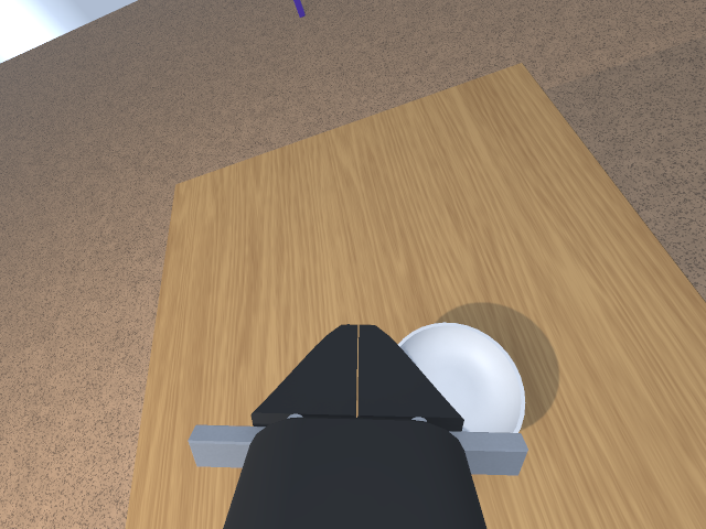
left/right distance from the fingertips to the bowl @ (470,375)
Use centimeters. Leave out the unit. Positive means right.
10.3
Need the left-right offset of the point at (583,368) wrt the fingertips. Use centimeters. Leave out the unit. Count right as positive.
19.5
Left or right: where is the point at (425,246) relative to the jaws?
right
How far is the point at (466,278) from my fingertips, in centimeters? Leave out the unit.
23.1
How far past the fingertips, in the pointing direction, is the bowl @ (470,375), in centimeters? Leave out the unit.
10.3
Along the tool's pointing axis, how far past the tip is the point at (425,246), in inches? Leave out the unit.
9.0
